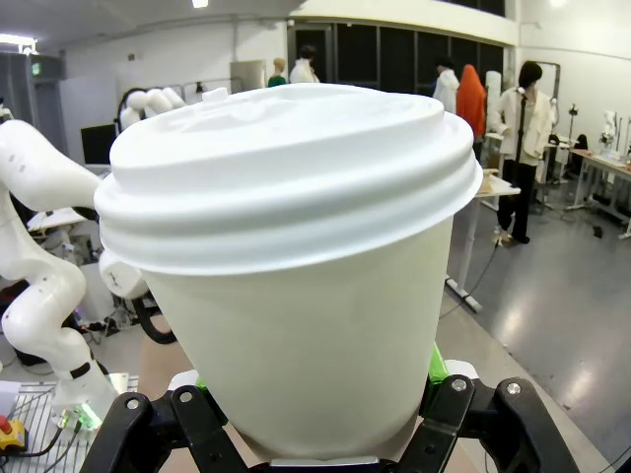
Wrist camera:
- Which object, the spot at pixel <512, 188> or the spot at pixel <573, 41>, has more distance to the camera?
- the spot at pixel <573, 41>
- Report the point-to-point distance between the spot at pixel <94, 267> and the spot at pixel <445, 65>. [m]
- 3.5 m
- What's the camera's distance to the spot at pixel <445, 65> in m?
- 3.1 m
